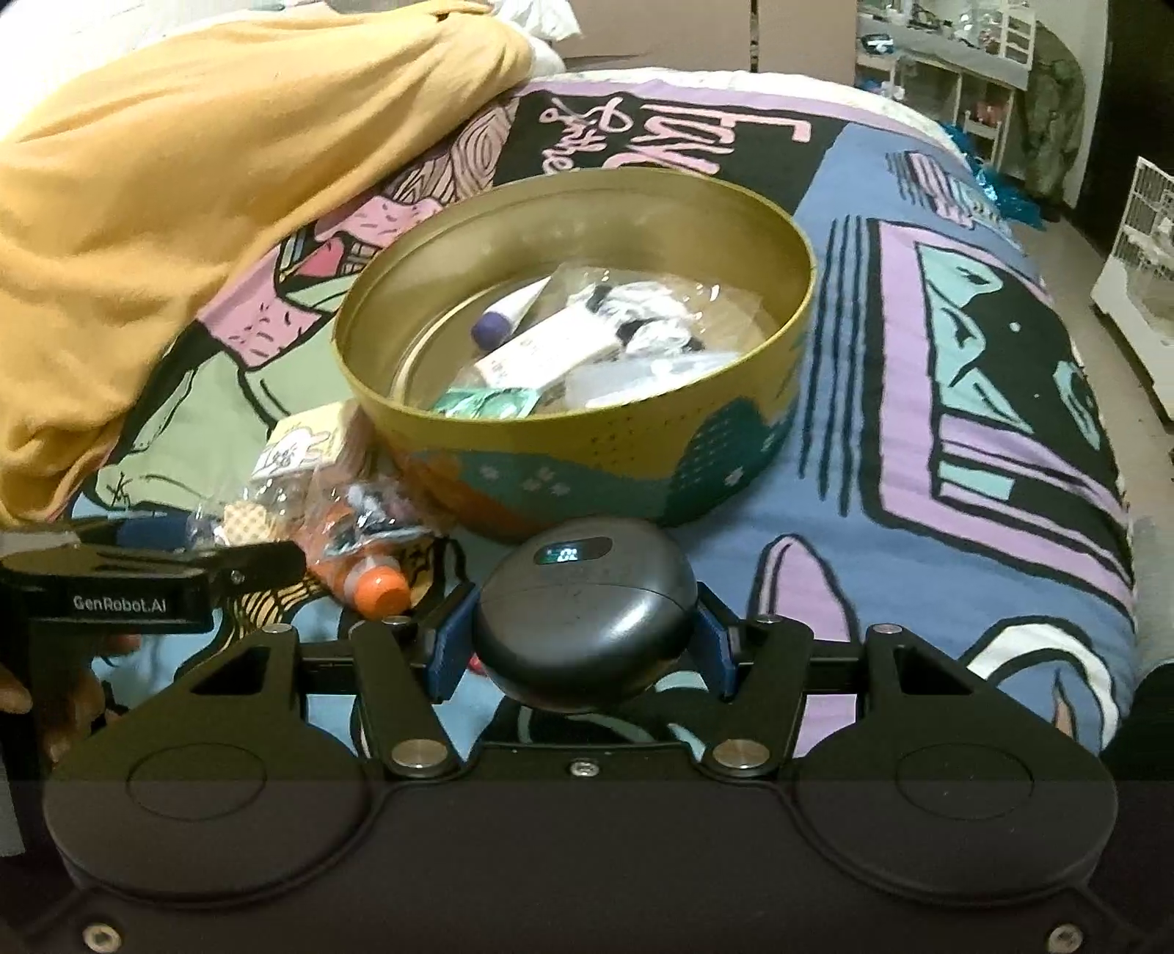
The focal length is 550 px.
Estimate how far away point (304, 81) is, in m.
0.439
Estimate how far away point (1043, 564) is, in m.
0.212
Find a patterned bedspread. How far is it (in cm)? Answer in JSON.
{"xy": [953, 412], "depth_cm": 27.9}
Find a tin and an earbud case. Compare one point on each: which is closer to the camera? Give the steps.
Tin: pixel (588, 470), depth ≈ 22.4 cm
Earbud case: pixel (588, 624), depth ≈ 10.9 cm
Depths: 10.9 < 22.4
Answer: earbud case
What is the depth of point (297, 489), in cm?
27.6
